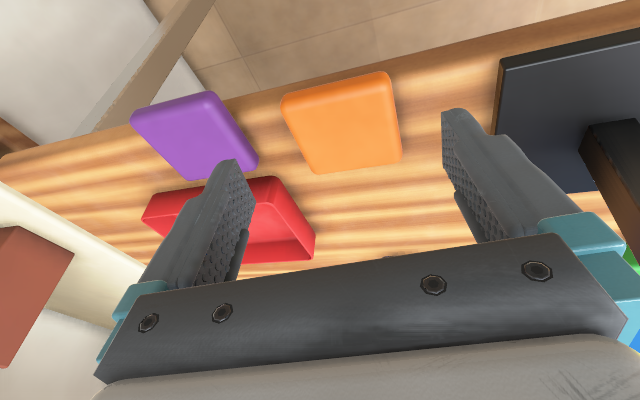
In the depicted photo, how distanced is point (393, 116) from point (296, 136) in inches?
3.26

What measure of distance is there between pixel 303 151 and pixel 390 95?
92mm

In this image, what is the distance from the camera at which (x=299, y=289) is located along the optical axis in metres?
0.066

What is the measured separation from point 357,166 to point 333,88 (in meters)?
0.082

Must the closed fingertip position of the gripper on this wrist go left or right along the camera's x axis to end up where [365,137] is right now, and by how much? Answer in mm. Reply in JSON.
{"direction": "right", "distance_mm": 29}

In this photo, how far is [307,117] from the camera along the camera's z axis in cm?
25.5

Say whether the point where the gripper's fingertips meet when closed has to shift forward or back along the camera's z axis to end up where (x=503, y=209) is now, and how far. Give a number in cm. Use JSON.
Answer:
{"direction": "back", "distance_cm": 6.8}

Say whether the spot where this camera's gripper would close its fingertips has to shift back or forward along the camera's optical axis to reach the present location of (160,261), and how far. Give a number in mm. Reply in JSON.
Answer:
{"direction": "back", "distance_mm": 51}

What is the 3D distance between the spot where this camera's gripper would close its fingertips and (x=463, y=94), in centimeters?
15.8

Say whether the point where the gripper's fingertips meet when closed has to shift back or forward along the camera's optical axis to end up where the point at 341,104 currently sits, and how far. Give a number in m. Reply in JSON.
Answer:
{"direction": "forward", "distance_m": 0.090}

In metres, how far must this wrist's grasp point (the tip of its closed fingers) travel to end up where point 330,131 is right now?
0.119

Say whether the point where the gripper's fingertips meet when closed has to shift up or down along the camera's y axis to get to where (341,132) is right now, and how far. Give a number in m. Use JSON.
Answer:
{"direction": "up", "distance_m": 0.038}

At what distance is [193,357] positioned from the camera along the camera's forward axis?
0.197 feet

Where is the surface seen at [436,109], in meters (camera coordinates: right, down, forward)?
(0.097, -0.076, 0.264)

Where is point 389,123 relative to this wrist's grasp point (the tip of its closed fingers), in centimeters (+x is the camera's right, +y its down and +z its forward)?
(4.7, -4.3, 10.1)

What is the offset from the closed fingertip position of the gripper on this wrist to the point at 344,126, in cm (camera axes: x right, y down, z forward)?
(1.1, -4.2, 10.7)

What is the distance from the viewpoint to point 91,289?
34.56 inches

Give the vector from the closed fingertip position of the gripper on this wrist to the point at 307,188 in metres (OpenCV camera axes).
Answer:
(-0.024, 0.005, 0.216)

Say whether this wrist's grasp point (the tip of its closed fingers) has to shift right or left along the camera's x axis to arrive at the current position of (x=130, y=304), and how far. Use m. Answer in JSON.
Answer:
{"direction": "left", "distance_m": 0.062}

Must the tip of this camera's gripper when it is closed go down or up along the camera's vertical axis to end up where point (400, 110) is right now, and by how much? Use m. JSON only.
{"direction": "up", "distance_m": 0.057}
